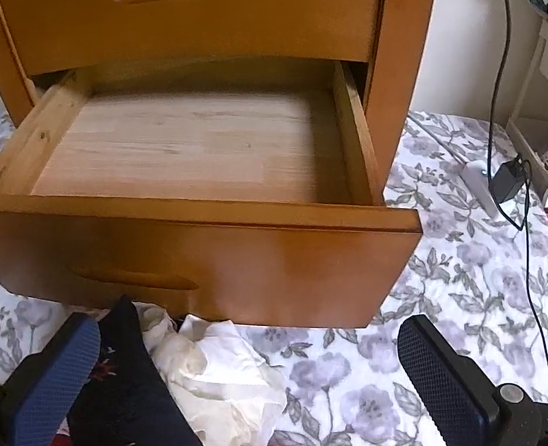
does the camera sit more than 20 centimeters from the point at pixel (362, 389)
Yes.

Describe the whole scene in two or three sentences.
An open, empty wooden drawer juts out from a brown piece of furniture above a floor with a grey and white flower pattern. Crumpled dark and cream-coloured fabric lies below the drawer, between two dark gripper fingers at the edges of the view. On the right, a black cable runs down to a plug in a white power strip.

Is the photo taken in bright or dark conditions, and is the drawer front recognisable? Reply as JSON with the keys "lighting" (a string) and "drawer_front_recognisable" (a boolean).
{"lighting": "bright", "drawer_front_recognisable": true}

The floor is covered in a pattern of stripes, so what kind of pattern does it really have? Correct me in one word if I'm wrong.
Floral

